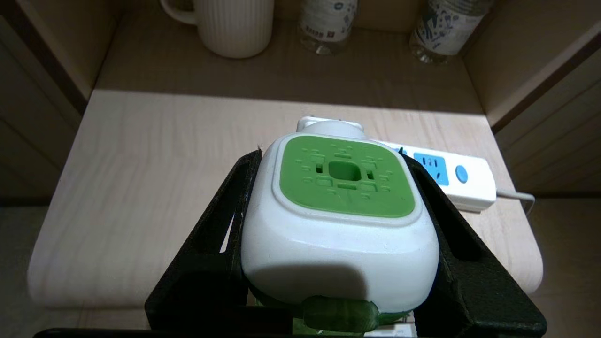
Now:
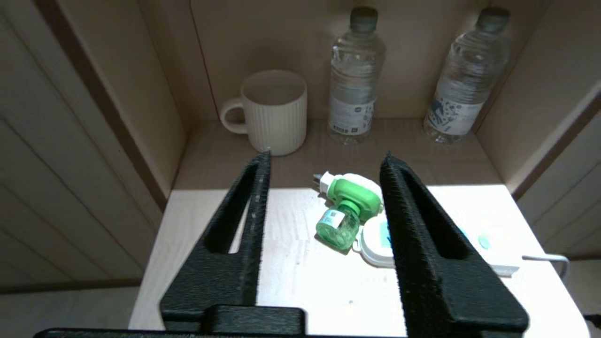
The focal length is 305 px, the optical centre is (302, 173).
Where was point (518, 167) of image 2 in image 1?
[503, 98]
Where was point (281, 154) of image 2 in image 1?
[239, 56]
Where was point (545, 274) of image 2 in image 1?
[515, 213]
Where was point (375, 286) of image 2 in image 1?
hidden
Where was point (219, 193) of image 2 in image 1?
[157, 98]
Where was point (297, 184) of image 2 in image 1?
[257, 95]
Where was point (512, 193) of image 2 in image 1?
[492, 126]
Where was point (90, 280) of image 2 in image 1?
[19, 198]
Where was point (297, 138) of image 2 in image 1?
[260, 38]
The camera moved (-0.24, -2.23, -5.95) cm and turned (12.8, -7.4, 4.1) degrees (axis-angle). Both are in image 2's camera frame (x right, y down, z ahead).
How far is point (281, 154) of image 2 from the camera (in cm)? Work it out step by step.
Same point in image 1: (239, 56)
Lens distortion: small
Corrected for the turn = (239, 56) rotated by (-12.8, 7.4, -4.1) degrees = (276, 134)
Parallax in y = 134 - 154 = -20 px
Pixels from centre = 134 - 173 = -39 px
Depth = (focal length · move down - pixels from centre · move ahead) / parallax = (305 · (-2.23) - (-39) · (-5.95)) / (-20) = (-680.15 - 232.05) / (-20) = -912.2 / (-20) = 45.6 cm
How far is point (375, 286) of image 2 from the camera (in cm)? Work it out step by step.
Same point in image 1: hidden, so can't triangulate
Depth by eye ≈ 32.9 cm
